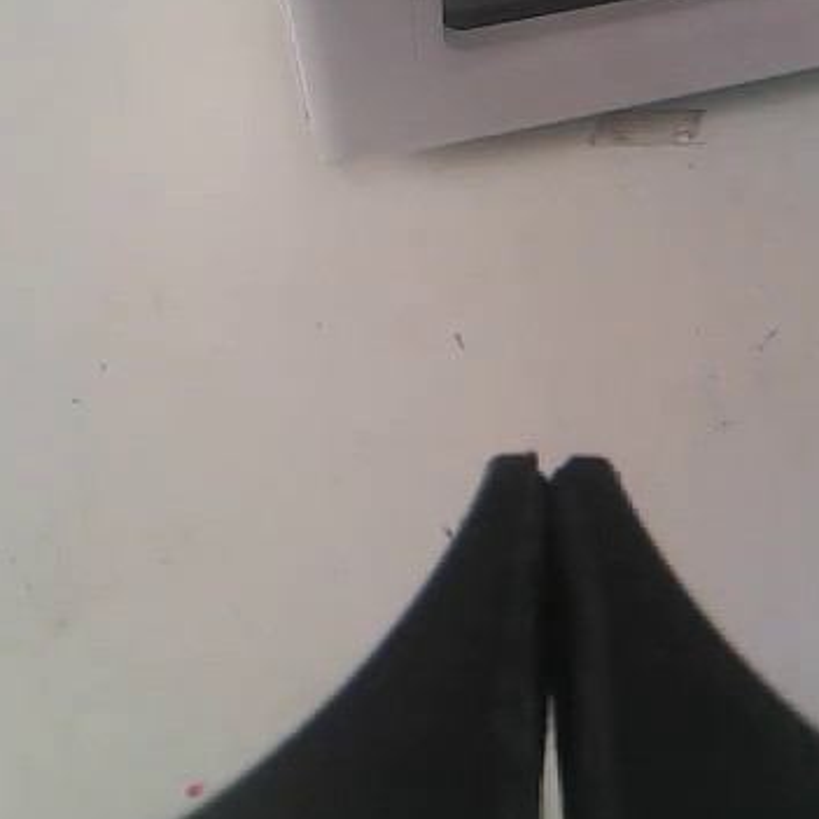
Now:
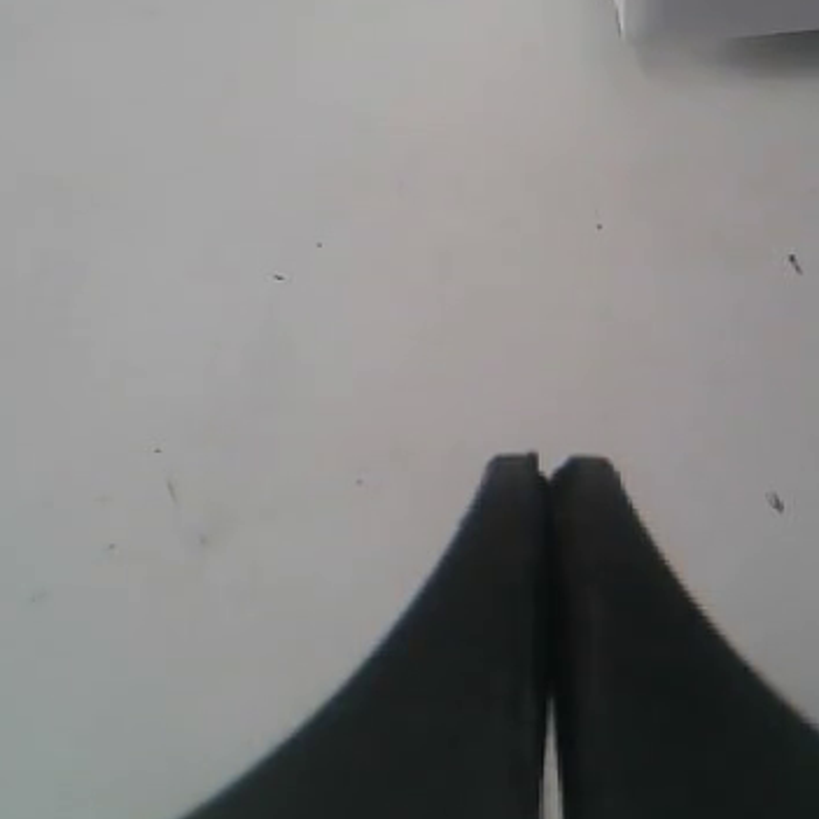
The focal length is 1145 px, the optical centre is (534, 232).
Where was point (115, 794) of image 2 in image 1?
[38, 805]
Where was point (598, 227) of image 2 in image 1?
[317, 325]
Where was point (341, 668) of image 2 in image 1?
[171, 698]
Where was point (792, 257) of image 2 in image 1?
[455, 337]
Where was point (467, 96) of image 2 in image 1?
[205, 207]
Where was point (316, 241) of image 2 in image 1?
[101, 363]
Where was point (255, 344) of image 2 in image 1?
[69, 461]
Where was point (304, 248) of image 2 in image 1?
[93, 370]
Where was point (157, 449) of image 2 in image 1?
[12, 558]
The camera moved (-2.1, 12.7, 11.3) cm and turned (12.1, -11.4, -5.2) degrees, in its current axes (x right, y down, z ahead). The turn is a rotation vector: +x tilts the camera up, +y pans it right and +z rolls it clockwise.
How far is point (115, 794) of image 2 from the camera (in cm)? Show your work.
Match in image 1: (38, 805)
Lens distortion: small
With the camera's turn undone = (38, 805) rotated by (-12.1, 11.4, 5.2) degrees = (182, 1047)
Shift in y = 1047 − 794 = 253 px
Pixels from centre = 1047 − 232 = 815 px
Depth = (focal length × move down − pixels from centre × move ahead) / shift = (1145 × 12.7 − 815 × 11.3) / 253 = (14541.5 − 9209.5) / 253 = 5332 / 253 = 21.1 cm
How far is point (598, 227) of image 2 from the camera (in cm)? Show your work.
Match in image 1: (317, 325)
Lens distortion: small
With the camera's turn undone = (317, 325) rotated by (-12.1, 11.4, 5.2) degrees = (525, 562)
Shift in y = 562 − 227 = 335 px
Pixels from centre = 562 − 232 = 330 px
Depth = (focal length × move down − pixels from centre × move ahead) / shift = (1145 × 12.7 − 330 × 11.3) / 335 = (14541.5 − 3729) / 335 = 10812.5 / 335 = 32.3 cm
